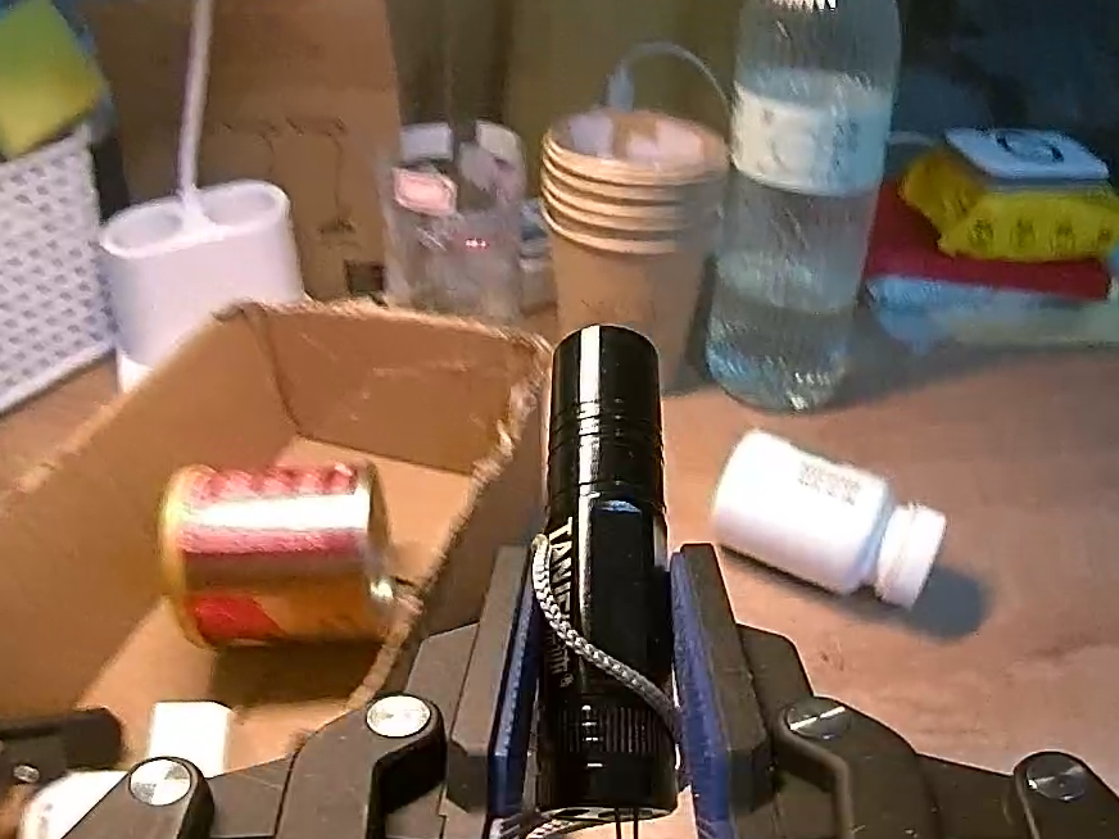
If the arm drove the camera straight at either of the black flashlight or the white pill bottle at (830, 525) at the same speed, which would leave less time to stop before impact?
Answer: the black flashlight
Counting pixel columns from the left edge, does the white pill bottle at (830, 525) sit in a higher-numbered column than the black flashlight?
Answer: yes
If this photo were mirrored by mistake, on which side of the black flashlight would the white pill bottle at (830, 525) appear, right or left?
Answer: left
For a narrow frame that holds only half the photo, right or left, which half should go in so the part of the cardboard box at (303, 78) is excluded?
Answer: right
